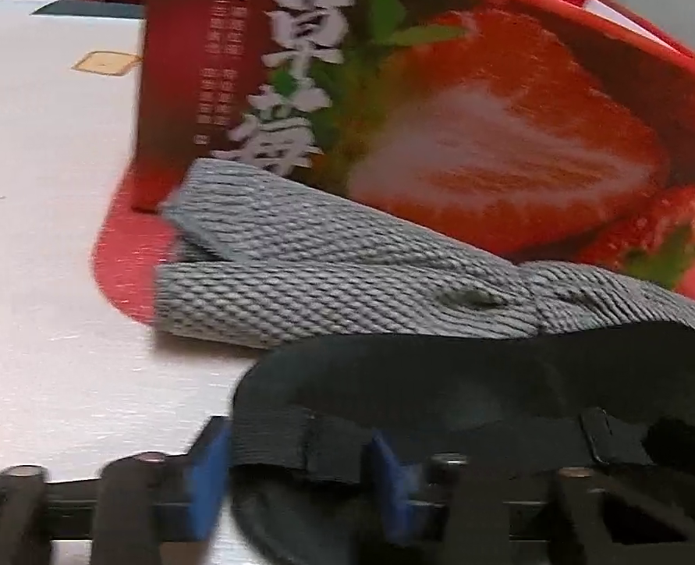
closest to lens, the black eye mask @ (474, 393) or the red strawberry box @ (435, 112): The black eye mask.
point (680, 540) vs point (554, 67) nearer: Point (680, 540).
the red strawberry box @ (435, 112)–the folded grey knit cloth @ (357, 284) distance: 78 mm.
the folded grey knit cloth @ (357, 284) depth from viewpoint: 194 mm.
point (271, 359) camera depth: 174 mm.
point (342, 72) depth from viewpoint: 205 mm.
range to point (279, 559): 131 mm.
